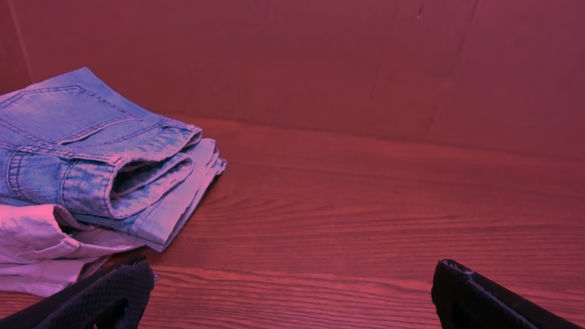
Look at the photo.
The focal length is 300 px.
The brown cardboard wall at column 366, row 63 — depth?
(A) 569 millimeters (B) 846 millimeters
(A) 569 millimeters
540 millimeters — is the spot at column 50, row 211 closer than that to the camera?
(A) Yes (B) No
(A) Yes
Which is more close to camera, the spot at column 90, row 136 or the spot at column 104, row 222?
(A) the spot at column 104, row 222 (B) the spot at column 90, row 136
(A) the spot at column 104, row 222
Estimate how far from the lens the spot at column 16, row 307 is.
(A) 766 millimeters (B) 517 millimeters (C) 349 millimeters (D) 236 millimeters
(D) 236 millimeters
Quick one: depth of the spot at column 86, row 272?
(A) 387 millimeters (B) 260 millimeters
(B) 260 millimeters
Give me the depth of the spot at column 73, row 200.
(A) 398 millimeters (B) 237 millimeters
(B) 237 millimeters
